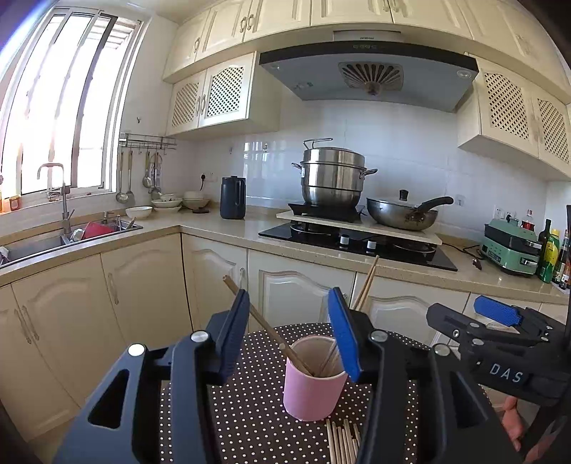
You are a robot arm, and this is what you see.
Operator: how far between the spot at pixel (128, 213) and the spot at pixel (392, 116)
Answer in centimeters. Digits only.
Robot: 156.7
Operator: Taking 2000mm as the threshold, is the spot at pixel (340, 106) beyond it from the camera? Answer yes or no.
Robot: no
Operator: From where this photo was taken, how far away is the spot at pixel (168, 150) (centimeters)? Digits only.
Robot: 133.8
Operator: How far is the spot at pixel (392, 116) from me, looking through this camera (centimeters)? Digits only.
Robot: 97.2
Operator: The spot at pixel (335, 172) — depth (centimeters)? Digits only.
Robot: 82.2
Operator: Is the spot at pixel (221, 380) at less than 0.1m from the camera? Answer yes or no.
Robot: yes
